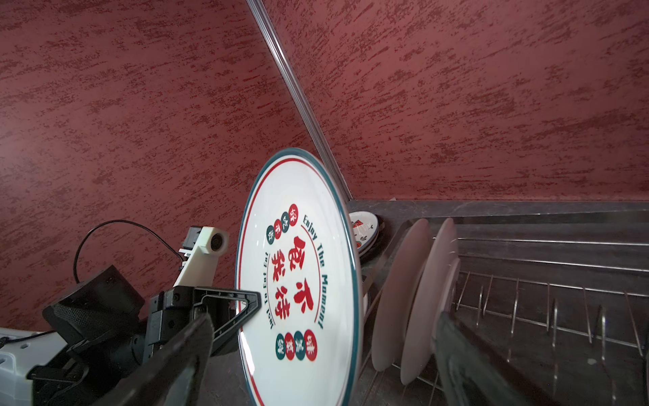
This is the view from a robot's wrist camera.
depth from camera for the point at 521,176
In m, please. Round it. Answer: 0.47 m.
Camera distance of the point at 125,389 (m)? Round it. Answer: 0.06 m.
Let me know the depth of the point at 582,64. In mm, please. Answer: 335 mm.
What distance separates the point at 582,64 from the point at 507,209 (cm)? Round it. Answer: 25 cm.
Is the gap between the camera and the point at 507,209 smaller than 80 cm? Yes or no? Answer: Yes.
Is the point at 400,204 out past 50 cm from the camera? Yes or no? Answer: Yes.
